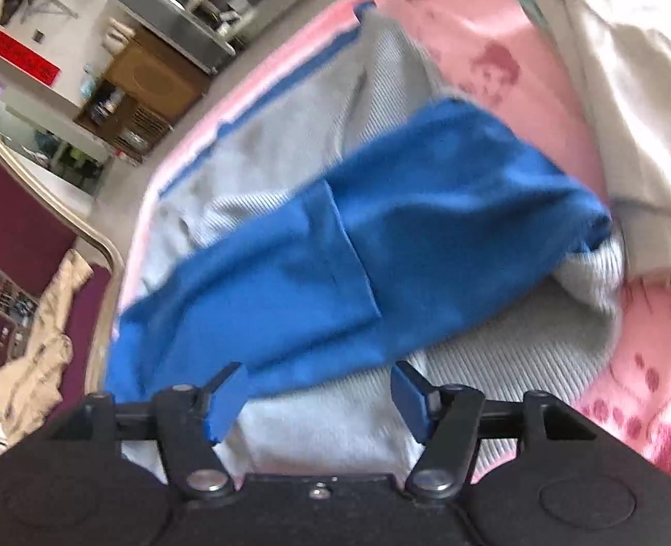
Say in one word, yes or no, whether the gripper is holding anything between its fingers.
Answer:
No
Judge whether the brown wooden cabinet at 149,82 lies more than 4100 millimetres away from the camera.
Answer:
no
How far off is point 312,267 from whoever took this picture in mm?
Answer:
244 millimetres
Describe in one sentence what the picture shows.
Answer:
A two-fingered black gripper with blue pads is above a blue and grey garment lying on a pink patterned cloth, with a maroon chair and a brown wooden cabinet in the background.
